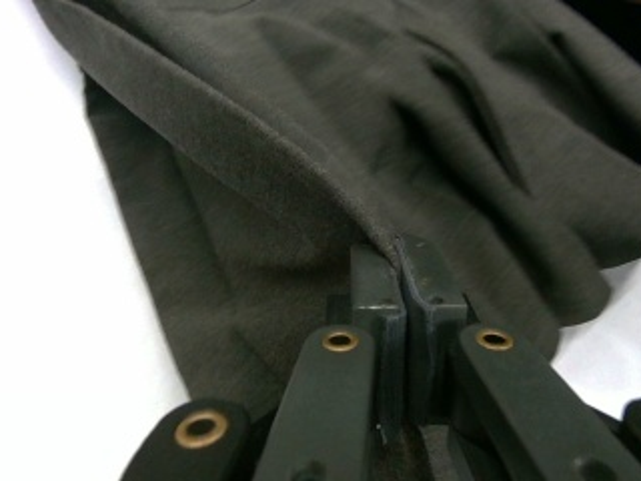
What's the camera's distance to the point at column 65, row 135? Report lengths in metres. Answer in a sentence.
The camera is 0.25 meters from the point at column 65, row 135.
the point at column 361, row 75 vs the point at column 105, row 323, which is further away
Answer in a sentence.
That would be the point at column 361, row 75.
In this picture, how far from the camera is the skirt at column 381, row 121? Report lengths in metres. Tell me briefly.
Somewhere near 0.24 meters.
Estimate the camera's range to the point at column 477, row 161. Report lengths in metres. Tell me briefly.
Depth: 0.23 meters.
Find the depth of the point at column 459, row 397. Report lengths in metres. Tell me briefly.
Estimated at 0.07 meters.
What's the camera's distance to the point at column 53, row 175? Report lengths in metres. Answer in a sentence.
It's roughly 0.23 meters from the lens.
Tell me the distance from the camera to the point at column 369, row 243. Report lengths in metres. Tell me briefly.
0.12 meters or so.
